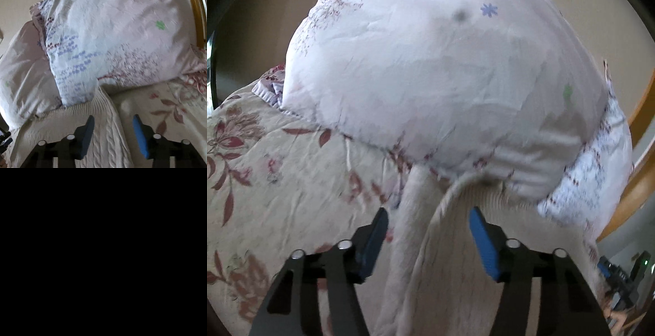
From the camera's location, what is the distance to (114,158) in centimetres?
13.0

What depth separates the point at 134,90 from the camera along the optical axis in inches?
9.30

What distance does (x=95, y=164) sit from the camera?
133 millimetres

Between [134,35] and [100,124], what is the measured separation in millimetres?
187

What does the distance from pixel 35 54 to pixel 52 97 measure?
151 mm

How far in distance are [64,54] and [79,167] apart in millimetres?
245

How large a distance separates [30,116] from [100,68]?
1.156 ft

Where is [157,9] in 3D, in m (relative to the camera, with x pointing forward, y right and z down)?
(0.148, 0.106, -0.161)

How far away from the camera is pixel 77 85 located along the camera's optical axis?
238 millimetres

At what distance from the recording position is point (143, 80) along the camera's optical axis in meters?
0.20

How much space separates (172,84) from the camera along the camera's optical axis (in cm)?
19.6

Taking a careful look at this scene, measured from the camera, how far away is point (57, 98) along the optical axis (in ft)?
1.00

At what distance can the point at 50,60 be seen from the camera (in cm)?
25.3

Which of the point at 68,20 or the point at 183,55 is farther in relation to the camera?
the point at 68,20

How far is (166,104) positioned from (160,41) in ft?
0.40

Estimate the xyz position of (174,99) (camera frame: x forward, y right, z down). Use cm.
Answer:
(16.7, 14.1, 2.9)

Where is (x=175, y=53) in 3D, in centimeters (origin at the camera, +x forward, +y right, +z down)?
(16.2, 14.3, -6.7)

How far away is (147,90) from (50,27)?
0.31 meters

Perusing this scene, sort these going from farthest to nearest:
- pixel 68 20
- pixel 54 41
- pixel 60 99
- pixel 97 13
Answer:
1. pixel 60 99
2. pixel 54 41
3. pixel 68 20
4. pixel 97 13

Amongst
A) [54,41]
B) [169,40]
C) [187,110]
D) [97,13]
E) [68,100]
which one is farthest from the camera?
[68,100]

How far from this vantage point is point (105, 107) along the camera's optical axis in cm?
21.8

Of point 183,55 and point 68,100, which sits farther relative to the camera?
point 68,100

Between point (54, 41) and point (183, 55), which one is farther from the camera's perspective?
point (54, 41)
